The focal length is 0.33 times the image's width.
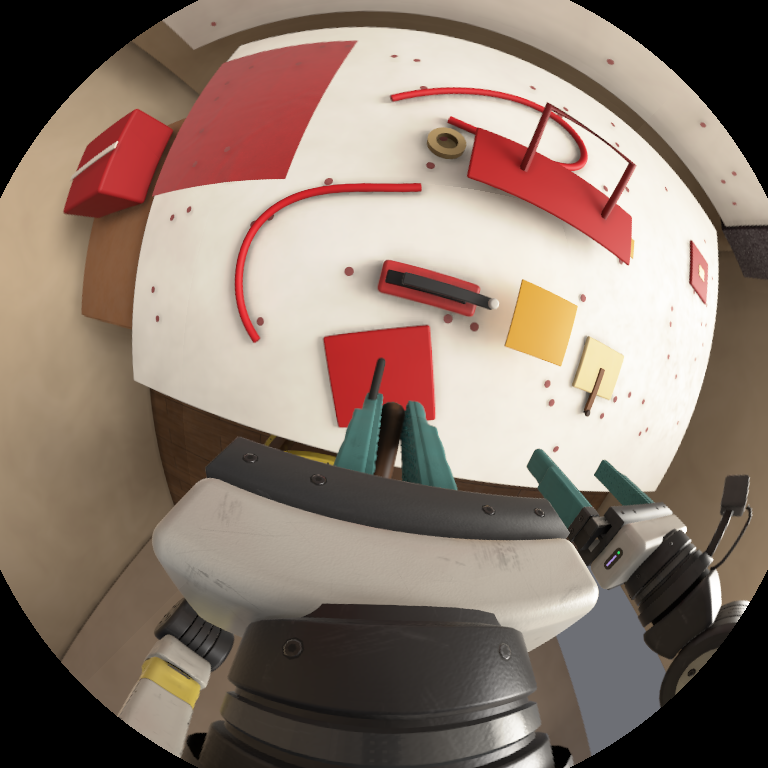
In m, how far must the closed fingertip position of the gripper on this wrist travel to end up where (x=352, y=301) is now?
0.279

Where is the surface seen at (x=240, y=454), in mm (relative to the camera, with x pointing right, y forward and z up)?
(-41, 64, -20)

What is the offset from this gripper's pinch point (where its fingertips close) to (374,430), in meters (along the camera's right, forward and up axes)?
(-0.010, -0.060, -0.003)

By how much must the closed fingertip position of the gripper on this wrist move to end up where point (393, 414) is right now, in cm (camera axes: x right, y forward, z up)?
(0.1, -1.6, 0.0)

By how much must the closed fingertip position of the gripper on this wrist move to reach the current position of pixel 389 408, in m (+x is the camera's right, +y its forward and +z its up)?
(-0.002, -0.015, 0.004)

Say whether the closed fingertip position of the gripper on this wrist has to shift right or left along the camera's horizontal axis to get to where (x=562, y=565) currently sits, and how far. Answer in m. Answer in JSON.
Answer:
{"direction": "right", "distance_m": 0.041}

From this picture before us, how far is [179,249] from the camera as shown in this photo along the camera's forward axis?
0.378 meters

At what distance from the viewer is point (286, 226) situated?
371 millimetres

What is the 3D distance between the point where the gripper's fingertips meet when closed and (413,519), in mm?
127

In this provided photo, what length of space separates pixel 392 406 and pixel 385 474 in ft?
0.148

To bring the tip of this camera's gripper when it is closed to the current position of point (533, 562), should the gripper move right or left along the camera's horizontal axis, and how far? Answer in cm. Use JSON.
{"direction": "right", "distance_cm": 3.2}

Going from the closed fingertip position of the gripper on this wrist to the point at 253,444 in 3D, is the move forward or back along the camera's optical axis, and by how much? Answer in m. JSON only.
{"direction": "back", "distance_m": 0.114}

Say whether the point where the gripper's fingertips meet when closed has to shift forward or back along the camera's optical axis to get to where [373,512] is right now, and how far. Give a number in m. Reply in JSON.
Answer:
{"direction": "back", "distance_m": 0.127}

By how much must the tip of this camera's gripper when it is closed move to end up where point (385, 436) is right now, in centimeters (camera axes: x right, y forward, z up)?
(-0.5, -2.0, -1.4)

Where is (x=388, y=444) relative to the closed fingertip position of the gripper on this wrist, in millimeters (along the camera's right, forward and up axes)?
(-3, -22, -19)

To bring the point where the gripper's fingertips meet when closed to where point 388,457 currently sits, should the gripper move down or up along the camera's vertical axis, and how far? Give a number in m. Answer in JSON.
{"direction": "down", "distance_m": 0.027}

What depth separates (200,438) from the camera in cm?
135.4

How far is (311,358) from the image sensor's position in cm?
43.8
